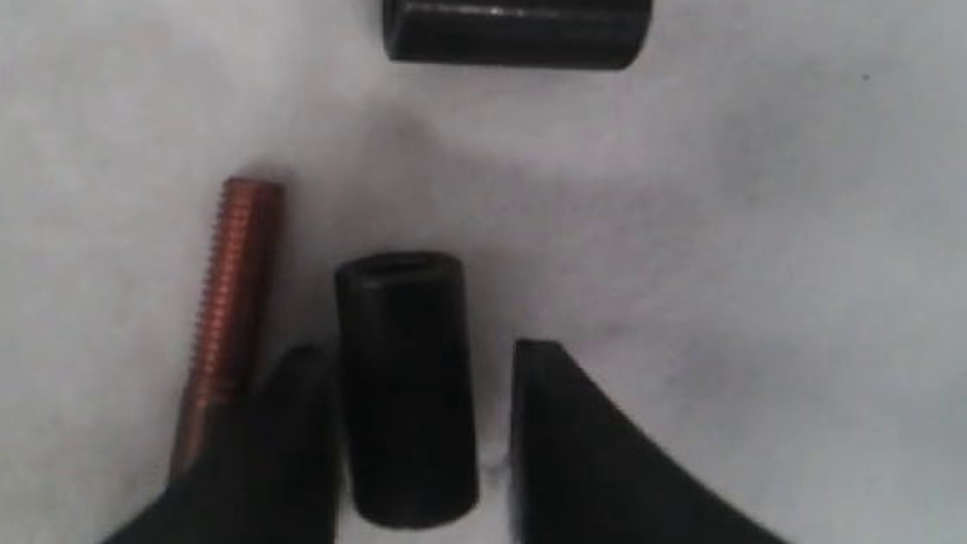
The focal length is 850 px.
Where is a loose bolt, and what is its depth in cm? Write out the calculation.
Position in the image: (227, 296)
Edge pixels: (209, 435), (257, 179)
Apparent size = sqrt((257 - 209)^2 + (435 - 179)^2) = 260 px
Physical size: about 3.4 cm
Distance = focal length * physical size / apparent size = 850 * 3.4 / 260 = 11.1 cm
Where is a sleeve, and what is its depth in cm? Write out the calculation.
Position in the image: (404, 332)
Edge pixels: (340, 396), (469, 385)
Apparent size = sqrt((469 - 340)^2 + (396 - 385)^2) = 129 px
Physical size: about 1.7 cm
Distance = focal length * physical size / apparent size = 850 * 1.7 / 129 = 11.2 cm
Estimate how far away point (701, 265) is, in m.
0.137
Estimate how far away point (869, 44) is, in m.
0.140
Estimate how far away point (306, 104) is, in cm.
12.3
